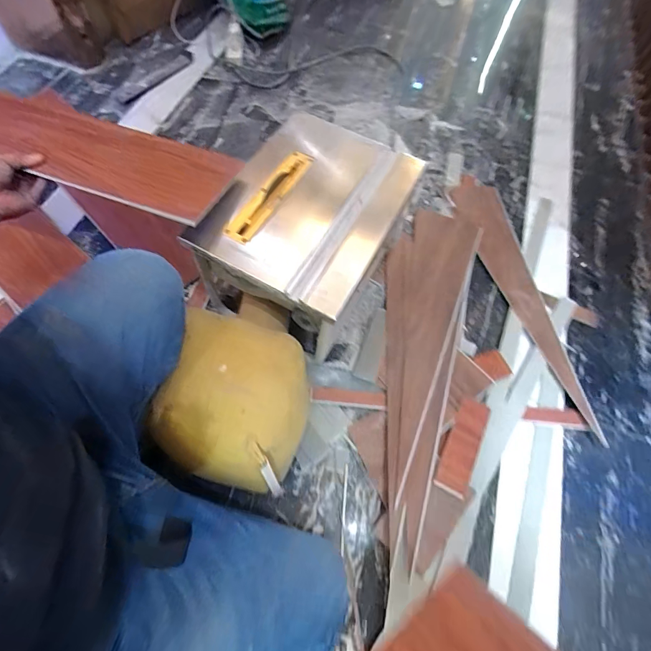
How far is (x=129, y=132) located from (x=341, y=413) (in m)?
0.701

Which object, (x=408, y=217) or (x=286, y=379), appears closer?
(x=286, y=379)

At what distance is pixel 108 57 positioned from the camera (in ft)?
4.297

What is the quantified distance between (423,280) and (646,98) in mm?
1215

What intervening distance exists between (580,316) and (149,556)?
41.08 inches

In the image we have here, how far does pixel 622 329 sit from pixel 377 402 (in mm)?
678

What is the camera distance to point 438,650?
15.59 inches

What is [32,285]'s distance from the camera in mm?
863

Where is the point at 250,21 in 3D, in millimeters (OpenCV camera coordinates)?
(-320, -1294, 1484)

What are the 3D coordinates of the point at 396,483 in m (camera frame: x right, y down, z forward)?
(0.134, 0.300, 0.700)

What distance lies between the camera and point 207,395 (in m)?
0.494

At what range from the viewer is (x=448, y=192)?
109.4 cm

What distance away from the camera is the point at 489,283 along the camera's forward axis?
97.6 cm

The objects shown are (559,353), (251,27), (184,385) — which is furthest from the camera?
(251,27)

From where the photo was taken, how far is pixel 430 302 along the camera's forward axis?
89.3cm

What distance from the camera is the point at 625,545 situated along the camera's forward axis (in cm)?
73.1

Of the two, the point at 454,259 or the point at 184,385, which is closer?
the point at 184,385

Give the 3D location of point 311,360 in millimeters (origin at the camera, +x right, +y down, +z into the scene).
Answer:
(-32, 78, 806)

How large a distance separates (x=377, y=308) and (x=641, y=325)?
68.4cm

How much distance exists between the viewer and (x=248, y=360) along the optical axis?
1.739 feet

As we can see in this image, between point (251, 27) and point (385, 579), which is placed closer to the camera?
point (385, 579)

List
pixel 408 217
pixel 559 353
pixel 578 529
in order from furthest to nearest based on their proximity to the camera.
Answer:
pixel 408 217 > pixel 559 353 > pixel 578 529

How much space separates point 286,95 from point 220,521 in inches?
57.71
